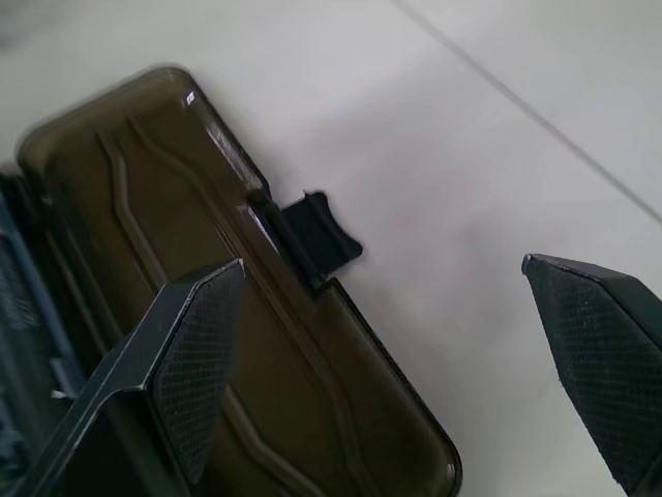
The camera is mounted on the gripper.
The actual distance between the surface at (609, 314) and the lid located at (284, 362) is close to 10.7 centimetres.
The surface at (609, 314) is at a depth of 7.0 centimetres.
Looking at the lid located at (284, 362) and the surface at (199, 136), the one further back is the surface at (199, 136).
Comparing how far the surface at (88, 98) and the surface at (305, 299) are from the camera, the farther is the surface at (88, 98).
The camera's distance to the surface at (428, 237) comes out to 17.0 centimetres.
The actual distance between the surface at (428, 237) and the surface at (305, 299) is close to 5.7 centimetres.
